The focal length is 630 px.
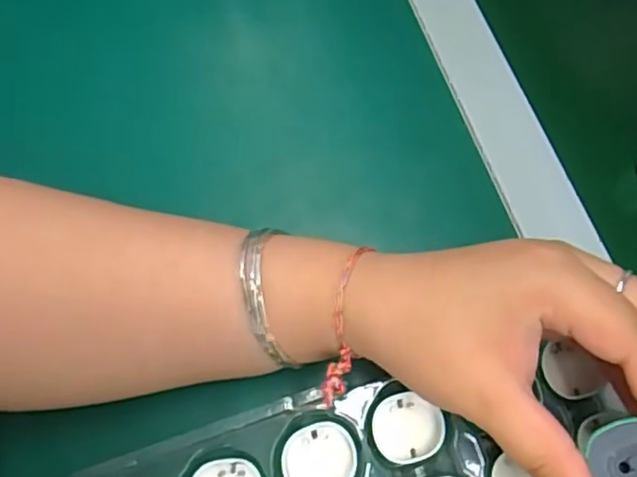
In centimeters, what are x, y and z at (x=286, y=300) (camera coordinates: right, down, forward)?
(-1.2, 2.4, 26.2)

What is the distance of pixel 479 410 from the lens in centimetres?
22.4

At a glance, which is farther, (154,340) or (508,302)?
(154,340)

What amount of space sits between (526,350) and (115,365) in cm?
17.3

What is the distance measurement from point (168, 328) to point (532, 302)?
154 mm

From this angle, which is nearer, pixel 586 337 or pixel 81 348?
pixel 586 337

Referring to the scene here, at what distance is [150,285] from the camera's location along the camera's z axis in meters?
0.275

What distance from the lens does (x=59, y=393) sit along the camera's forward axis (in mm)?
292

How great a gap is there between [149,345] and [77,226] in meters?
0.059

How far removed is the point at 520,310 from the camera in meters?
0.213

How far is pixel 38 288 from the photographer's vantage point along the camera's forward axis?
27.3 cm

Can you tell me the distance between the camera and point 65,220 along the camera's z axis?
28.2 centimetres

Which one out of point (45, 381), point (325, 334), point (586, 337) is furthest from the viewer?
point (45, 381)

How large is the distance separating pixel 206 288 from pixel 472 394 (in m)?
0.119

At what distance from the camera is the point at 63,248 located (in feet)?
0.901

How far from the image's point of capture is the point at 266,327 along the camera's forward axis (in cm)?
26.3

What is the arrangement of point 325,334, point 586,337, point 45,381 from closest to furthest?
1. point 586,337
2. point 325,334
3. point 45,381

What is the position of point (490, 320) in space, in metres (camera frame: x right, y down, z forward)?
(0.061, 0.029, 0.218)

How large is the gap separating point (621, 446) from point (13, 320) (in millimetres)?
237

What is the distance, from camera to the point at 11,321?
0.274 meters

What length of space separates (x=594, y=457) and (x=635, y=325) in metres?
0.050

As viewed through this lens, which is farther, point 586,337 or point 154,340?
point 154,340

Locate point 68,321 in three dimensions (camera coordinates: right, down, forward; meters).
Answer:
(-0.101, 0.033, 0.277)
